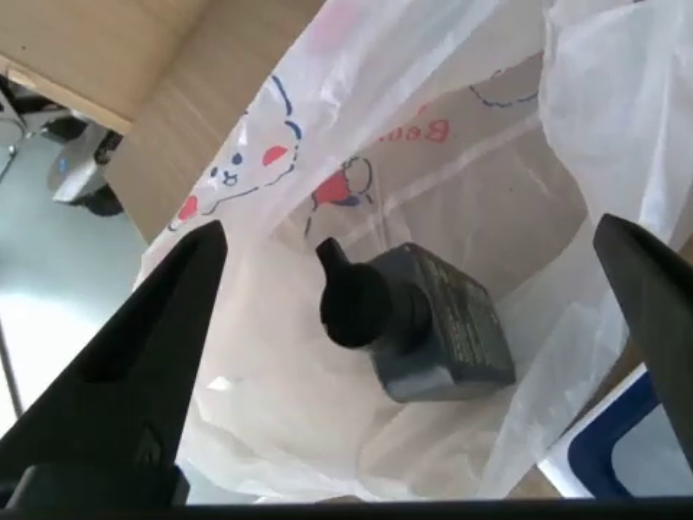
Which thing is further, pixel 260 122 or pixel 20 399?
pixel 20 399

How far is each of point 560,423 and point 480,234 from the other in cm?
12.0

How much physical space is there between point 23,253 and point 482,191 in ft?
8.04

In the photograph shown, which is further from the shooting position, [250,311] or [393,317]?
[250,311]

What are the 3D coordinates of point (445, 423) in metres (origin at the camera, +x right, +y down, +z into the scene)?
(0.056, 0.092, 0.260)

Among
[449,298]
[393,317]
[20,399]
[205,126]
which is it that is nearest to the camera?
[393,317]

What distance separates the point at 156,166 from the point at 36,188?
2209mm

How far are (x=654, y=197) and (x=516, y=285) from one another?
0.10 metres

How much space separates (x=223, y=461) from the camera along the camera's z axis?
24.2cm

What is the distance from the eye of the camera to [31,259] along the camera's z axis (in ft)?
7.06

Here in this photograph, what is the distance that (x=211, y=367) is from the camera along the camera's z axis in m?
0.27

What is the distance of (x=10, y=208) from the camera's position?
2.38 meters

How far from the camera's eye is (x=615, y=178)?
201 mm

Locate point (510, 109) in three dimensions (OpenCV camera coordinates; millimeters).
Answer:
(102, -93, 286)

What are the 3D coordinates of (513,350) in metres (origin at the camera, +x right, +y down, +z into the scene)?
(0.089, 0.048, 0.245)

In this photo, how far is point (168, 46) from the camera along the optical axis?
53.3 cm

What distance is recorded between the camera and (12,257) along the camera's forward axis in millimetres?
2245

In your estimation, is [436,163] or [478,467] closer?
[478,467]

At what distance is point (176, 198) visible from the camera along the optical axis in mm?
465

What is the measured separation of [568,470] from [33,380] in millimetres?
2190

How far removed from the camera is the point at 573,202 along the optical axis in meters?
0.25

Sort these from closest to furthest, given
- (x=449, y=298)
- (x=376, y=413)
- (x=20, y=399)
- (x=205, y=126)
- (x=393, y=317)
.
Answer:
1. (x=393, y=317)
2. (x=449, y=298)
3. (x=376, y=413)
4. (x=205, y=126)
5. (x=20, y=399)

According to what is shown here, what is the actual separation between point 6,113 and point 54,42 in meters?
1.31
